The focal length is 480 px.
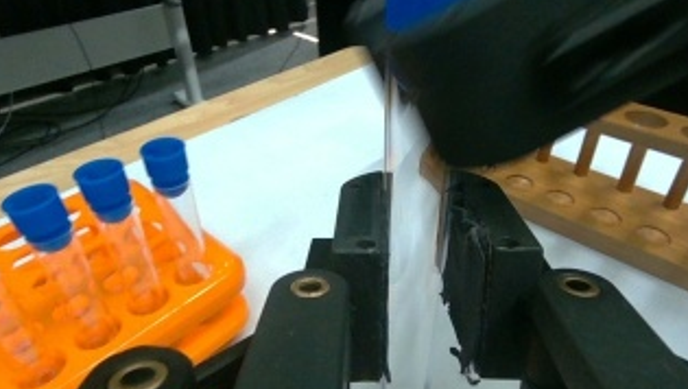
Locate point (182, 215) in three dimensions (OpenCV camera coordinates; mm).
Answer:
(-66, 9, 199)

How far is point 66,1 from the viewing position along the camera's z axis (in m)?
1.779

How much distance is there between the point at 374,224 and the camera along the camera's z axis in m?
0.083

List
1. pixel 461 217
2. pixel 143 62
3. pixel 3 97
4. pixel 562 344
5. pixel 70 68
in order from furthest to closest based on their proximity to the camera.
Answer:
pixel 143 62, pixel 3 97, pixel 70 68, pixel 461 217, pixel 562 344

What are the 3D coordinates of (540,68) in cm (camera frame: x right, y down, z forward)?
(2.7, -1.7, 6.3)

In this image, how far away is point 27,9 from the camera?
170.1 cm

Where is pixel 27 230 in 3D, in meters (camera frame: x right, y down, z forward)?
(-0.102, 0.012, 0.159)

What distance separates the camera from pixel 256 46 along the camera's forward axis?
95.55 inches

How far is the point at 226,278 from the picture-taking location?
223 mm

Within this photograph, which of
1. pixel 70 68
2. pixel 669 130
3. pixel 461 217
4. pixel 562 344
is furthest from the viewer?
pixel 70 68

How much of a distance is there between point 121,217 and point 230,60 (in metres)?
2.251

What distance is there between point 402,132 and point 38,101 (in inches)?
89.34

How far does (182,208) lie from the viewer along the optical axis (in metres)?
0.197

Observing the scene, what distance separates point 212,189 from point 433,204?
307 mm

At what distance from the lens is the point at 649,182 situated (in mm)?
346

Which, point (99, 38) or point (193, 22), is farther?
point (193, 22)

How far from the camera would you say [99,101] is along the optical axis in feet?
6.421

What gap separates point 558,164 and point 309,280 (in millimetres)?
320

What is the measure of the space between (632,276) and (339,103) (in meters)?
0.303

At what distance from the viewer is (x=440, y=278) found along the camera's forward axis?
0.090 meters

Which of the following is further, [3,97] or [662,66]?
[3,97]

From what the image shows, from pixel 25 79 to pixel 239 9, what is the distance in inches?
43.10

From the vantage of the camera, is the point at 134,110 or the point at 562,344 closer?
the point at 562,344
